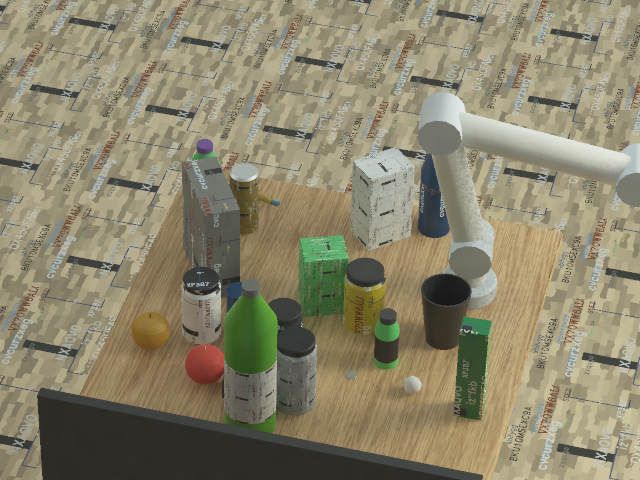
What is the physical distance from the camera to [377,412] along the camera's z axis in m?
4.550

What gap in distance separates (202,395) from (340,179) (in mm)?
1683

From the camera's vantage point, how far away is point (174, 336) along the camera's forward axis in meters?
4.688

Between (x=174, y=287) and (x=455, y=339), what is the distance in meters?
0.523

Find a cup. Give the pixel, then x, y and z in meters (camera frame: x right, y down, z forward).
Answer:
[444, 309], at (0.215, 0.120, 4.598)

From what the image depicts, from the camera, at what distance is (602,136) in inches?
249.36

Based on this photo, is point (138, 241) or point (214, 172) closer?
point (214, 172)

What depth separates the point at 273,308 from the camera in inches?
181.25

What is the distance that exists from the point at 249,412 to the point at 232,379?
0.234 feet

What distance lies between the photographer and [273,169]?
20.373ft

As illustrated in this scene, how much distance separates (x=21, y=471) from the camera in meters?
5.431

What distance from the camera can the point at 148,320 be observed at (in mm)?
4625

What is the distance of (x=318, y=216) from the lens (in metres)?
4.952

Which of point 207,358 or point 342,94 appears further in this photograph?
point 342,94

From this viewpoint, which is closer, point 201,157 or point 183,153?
point 201,157

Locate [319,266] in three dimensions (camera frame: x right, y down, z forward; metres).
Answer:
(-0.001, 0.046, 4.663)

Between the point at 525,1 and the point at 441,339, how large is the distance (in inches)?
89.15

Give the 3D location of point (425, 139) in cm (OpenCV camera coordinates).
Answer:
(18.0, -17.1, 453.4)
